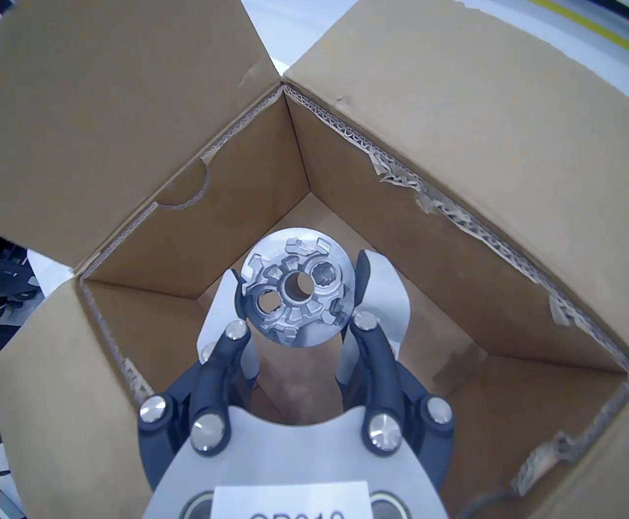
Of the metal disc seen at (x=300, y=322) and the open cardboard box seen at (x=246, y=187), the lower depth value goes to the metal disc.
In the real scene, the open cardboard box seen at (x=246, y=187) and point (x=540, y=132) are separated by 24.0 centimetres, point to point.
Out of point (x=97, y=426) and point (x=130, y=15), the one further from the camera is point (x=97, y=426).
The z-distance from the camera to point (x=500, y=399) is 18.8 centimetres.
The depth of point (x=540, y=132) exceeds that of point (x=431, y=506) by 8.9 centimetres.
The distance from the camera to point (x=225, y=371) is 7.6 centimetres.
